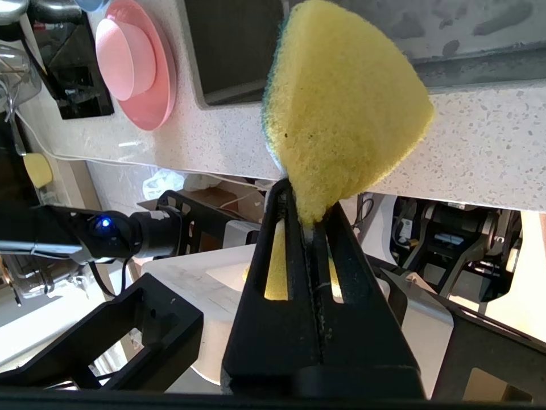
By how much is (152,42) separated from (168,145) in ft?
0.561

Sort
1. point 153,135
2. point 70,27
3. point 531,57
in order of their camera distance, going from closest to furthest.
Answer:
1. point 531,57
2. point 153,135
3. point 70,27

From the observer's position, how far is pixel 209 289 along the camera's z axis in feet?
1.127

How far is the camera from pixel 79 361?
312 mm

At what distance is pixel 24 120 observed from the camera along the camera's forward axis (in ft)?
3.827

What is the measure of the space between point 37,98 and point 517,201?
118.5 centimetres

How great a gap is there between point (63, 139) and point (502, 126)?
105.0cm

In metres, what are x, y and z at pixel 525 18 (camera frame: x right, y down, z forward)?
(0.286, -0.211, 0.418)

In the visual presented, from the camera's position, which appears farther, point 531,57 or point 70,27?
point 70,27

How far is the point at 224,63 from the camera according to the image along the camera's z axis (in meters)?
0.573

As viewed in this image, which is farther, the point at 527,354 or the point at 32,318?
the point at 32,318

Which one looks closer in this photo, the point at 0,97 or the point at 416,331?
the point at 416,331

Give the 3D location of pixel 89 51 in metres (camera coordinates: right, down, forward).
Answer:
(-0.381, -0.318, 0.751)

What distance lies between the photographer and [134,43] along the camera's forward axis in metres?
0.532

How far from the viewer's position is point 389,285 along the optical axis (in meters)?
0.463

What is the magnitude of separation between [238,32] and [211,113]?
159 millimetres

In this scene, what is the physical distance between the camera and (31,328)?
2941 mm

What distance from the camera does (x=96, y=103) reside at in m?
0.792

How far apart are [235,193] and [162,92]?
4.523 ft

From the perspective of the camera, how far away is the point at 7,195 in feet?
4.096

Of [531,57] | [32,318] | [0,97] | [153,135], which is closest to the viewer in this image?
[531,57]

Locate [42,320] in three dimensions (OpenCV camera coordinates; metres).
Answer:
(-1.932, 0.966, 3.021)

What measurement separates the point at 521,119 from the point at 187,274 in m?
0.318
